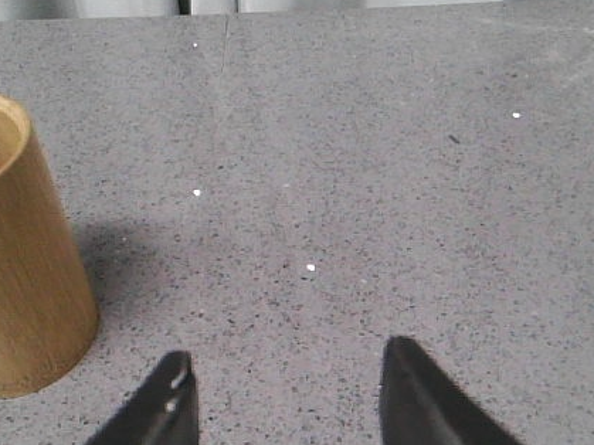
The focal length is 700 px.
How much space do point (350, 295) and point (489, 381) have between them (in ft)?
0.279

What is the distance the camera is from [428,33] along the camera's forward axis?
58.4cm

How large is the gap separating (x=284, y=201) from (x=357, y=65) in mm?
165

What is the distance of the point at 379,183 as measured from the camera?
0.455m

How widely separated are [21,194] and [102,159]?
19.7 cm

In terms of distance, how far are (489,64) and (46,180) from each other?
0.374 m

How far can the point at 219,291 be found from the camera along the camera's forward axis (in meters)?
0.393

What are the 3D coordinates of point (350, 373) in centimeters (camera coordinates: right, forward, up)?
(2.7, 35.4, -7.6)

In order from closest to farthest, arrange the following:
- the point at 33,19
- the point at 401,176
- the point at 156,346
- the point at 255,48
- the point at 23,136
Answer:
the point at 23,136, the point at 156,346, the point at 401,176, the point at 255,48, the point at 33,19

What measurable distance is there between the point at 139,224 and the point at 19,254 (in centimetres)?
14.2

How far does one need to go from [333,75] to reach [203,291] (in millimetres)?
229

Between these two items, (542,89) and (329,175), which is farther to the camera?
(542,89)

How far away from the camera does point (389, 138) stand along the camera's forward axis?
488mm

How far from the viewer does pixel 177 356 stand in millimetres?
110

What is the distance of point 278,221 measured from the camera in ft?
1.416

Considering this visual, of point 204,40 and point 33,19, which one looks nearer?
point 204,40

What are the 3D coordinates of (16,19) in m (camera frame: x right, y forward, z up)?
(-0.253, 0.623, 0.183)

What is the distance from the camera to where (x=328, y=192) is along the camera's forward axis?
1.475ft

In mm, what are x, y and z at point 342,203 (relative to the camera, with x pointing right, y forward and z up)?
(29, 442, 12)

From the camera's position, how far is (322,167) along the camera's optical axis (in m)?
0.467

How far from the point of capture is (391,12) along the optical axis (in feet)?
2.002

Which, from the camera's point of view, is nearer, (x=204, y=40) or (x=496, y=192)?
(x=496, y=192)

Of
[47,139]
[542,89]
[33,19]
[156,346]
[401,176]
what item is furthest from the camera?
[33,19]
